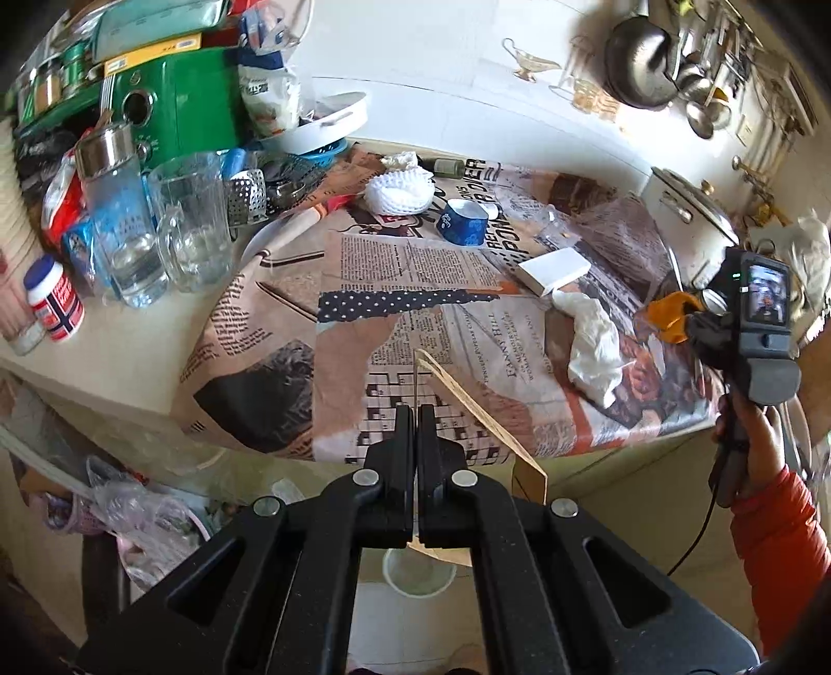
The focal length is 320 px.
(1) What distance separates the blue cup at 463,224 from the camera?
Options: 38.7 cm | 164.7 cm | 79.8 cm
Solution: 38.7 cm
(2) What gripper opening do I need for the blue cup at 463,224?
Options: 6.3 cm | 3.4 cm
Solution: 6.3 cm
